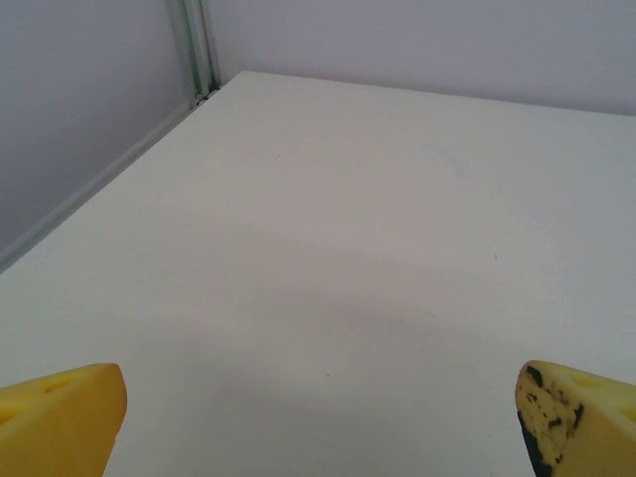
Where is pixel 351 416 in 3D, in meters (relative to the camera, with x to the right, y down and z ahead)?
(0.016, 0.078, 0.169)

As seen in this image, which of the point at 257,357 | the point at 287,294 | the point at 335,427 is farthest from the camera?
the point at 287,294

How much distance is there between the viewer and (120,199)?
28.5 cm

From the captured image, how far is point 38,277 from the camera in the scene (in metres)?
0.23

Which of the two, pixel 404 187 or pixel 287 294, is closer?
pixel 287 294

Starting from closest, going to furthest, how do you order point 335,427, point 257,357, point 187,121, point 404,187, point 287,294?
1. point 335,427
2. point 257,357
3. point 287,294
4. point 404,187
5. point 187,121

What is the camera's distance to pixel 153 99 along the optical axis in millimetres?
435

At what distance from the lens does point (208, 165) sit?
31.7 centimetres

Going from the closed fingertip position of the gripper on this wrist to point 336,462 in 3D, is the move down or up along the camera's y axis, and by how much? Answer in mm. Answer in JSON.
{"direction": "down", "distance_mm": 56}

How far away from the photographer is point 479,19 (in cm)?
37.6

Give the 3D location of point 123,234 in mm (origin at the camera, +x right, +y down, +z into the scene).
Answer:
(-126, -3, 257)

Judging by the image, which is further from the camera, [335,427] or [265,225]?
[265,225]

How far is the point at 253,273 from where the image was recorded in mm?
231

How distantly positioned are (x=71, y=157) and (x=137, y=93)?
0.10 meters

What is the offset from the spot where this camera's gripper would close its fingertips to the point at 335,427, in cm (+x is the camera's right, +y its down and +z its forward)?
(0.7, 4.6, 7.3)

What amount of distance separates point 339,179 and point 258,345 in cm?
15.2

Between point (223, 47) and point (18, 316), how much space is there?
380mm

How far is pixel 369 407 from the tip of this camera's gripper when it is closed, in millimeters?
92

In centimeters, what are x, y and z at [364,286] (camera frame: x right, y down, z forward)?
(2.8, 2.7, 22.3)

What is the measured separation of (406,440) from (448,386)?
3.3cm

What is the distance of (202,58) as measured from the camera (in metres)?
0.47

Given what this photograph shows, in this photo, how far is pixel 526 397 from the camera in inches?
3.57

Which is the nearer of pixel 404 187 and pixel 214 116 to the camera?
pixel 404 187

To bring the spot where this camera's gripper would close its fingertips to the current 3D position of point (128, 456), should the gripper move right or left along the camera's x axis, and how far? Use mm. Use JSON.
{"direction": "left", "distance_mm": 78}

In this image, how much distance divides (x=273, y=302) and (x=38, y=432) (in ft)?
0.49

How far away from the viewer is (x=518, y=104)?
0.40 meters

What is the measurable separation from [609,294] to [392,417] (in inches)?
5.87
